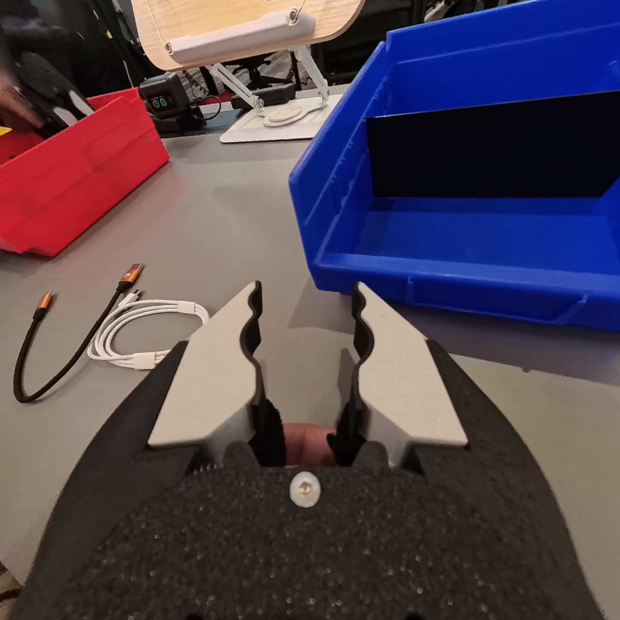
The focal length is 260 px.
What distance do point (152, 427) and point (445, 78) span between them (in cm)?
40.1

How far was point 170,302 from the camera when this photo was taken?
0.811 ft

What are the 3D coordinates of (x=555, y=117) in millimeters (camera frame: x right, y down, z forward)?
(170, -133, 180)

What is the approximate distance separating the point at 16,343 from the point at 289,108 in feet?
1.76

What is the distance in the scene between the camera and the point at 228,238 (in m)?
0.30

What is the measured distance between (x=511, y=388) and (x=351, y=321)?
0.10 metres

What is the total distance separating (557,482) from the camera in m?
0.12

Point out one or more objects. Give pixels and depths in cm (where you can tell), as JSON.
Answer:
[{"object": "red bin", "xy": [77, 188], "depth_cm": 36.6}, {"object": "coiled white cable", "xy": [140, 332]}, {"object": "wooden stand", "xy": [248, 30], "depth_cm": 30.6}, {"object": "blue bin", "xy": [470, 188], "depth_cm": 23.6}]

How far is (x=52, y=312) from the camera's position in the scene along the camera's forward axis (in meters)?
0.29

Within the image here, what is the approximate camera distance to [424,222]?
0.782ft

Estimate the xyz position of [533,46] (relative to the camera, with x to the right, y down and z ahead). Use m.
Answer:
(0.211, -0.250, 0.246)

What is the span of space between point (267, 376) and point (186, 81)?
4171 mm

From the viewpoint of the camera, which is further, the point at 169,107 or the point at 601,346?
the point at 169,107

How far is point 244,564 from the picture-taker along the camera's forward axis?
0.04 m

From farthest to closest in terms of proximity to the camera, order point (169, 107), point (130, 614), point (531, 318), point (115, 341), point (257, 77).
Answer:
point (257, 77) → point (169, 107) → point (115, 341) → point (531, 318) → point (130, 614)

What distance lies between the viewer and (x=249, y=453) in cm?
5.9

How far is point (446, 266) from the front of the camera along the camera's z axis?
145mm

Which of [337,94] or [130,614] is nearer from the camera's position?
[130,614]
